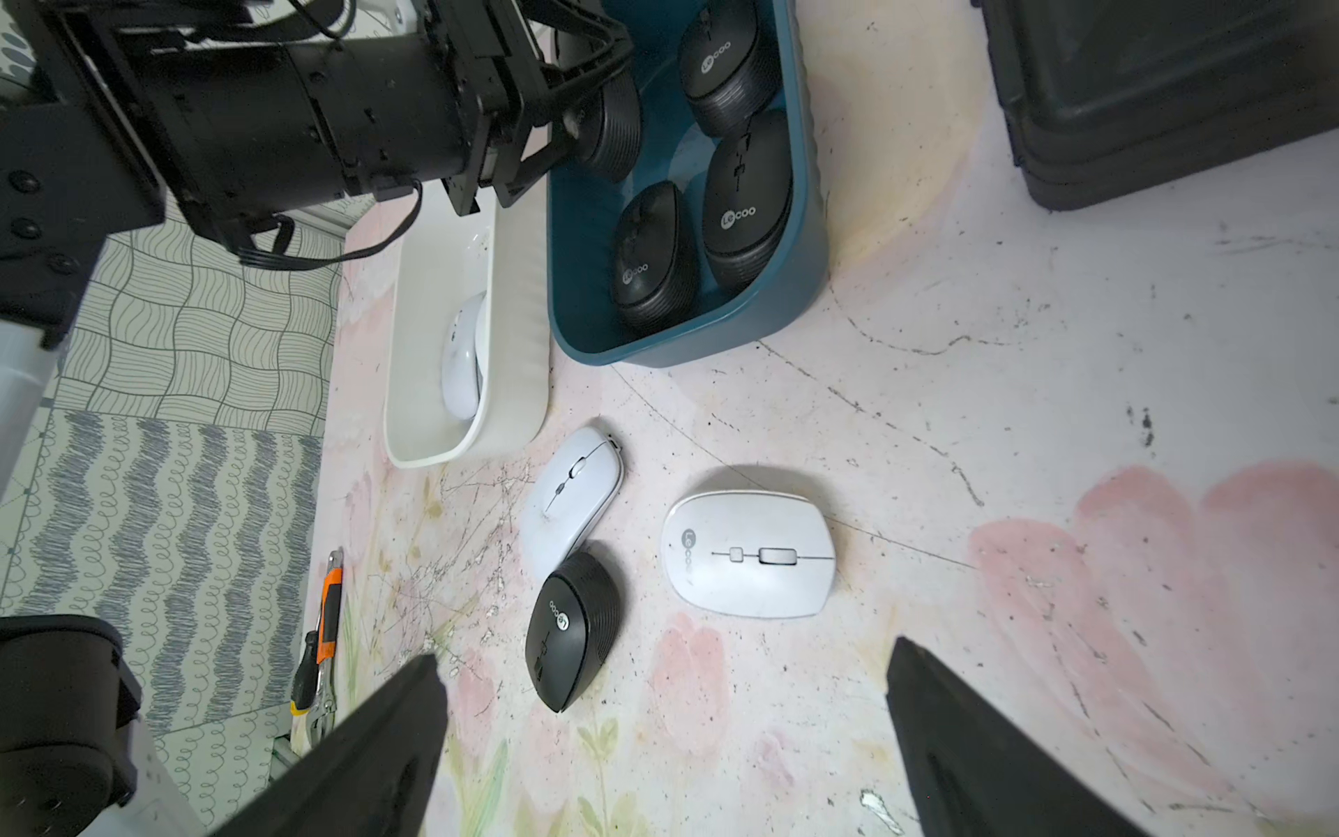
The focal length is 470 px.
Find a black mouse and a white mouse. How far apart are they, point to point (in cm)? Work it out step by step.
Black mouse: at (653, 283), depth ≈ 28.0 cm
White mouse: at (746, 545), depth ≈ 22.5 cm
Offset in the image plane ≈ 13.8 cm
Depth offset = 28.0 - 22.5 = 5.5 cm
Distance = √(offset in the image plane² + depth offset²) = √(13.8² + 5.5²) = 14.9 cm
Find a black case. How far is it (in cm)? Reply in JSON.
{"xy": [1146, 91], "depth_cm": 13.3}
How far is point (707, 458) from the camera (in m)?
0.279
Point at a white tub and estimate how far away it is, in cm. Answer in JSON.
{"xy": [462, 259], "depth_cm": 48.6}
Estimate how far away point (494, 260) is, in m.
0.339
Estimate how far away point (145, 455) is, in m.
0.587
